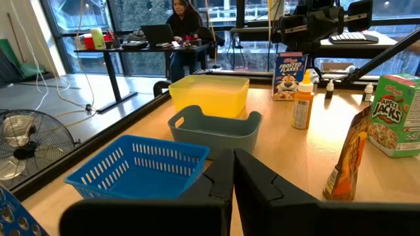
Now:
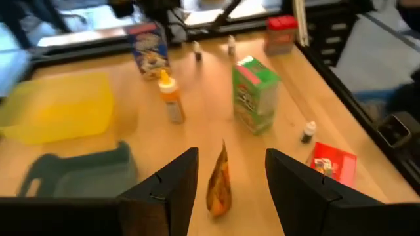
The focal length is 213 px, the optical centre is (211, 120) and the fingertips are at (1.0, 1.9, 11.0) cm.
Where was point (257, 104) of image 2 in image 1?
[407, 110]
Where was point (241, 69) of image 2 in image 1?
[391, 77]
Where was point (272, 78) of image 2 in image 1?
out of view
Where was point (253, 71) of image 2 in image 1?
[406, 77]
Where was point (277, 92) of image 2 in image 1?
out of view
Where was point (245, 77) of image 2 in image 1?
[395, 82]
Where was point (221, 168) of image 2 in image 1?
[357, 135]
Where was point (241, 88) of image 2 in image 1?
[384, 100]
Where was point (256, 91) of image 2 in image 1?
[410, 92]
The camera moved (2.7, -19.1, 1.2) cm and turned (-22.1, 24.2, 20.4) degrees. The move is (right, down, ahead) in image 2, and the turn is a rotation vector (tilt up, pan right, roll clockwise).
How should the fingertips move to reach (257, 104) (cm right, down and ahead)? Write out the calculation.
Match in image 1: (407, 110)
Lens distortion: small
With the camera's turn undone = (407, 110) rotated by (22.1, -24.2, -20.4) degrees = (271, -13)
Parallax in y = -13 − 104 = -117 px
Pixels from centre = -13 − 120 = -133 px
Depth = (focal length × move down − pixels from centre × move ahead) ÷ parallax = (213 × (-19.1) − (-133) × 1.2) ÷ (-117) = (-4068.3 − (-159.6)) ÷ (-117) = -3908.7 ÷ (-117) = 33.4 cm
Right of the camera = (x − centre x) × depth ÷ focal length = (257 − 211) × 33.4 ÷ 213 = 7.2 cm
Down from the camera = (y − centre y) × depth ÷ focal length = (104 − 120) × 33.4 ÷ 213 = -2.5 cm
Offset = (right, down, depth) − fingertips = (7.2, -2.5, 33.4) − (1.0, 1.9, 11.0) = (6.2, -4.4, 22.4) cm
Between the fingers? no
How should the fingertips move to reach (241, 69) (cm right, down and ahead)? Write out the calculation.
Match in image 1: (391, 77)
Lens distortion: small
With the camera's turn undone = (391, 77) rotated by (22.1, -24.2, -20.4) degrees = (255, -46)
Parallax in y = -46 − 69 = -115 px
Pixels from centre = -46 − 120 = -166 px
Depth = (focal length × move down − pixels from centre × move ahead) ÷ parallax = (213 × (-19.1) − (-166) × 1.2) ÷ (-115) = (-4068.3 − (-199.2)) ÷ (-115) = -3869.1 ÷ (-115) = 33.6 cm
Right of the camera = (x − centre x) × depth ÷ focal length = (241 − 211) × 33.6 ÷ 213 = 4.7 cm
Down from the camera = (y − centre y) × depth ÷ focal length = (69 − 120) × 33.6 ÷ 213 = -8.0 cm
Offset = (right, down, depth) − fingertips = (4.7, -8.0, 33.6) − (1.0, 1.9, 11.0) = (3.7, -9.9, 22.6) cm
Between the fingers? no
